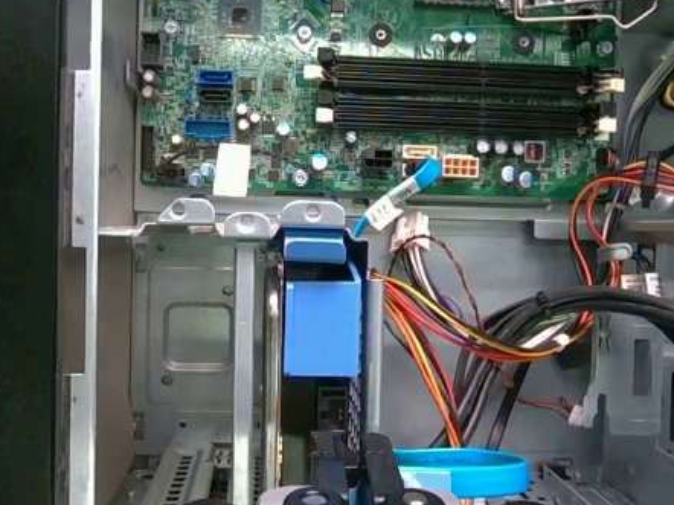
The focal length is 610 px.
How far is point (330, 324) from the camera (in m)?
0.167
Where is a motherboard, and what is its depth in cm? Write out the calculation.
Location: (334, 29)
Endpoints: (141, 22), (615, 29)
Span in the image = √((615 − 141)² + (29 − 22)²) = 474 px
Real span ≈ 24.5 cm
Distance from the camera = focal length × real span ÷ span in the image = 610 × 24.5 ÷ 474 = 31.5 cm
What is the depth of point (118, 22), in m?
0.267
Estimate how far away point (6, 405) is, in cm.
14.5
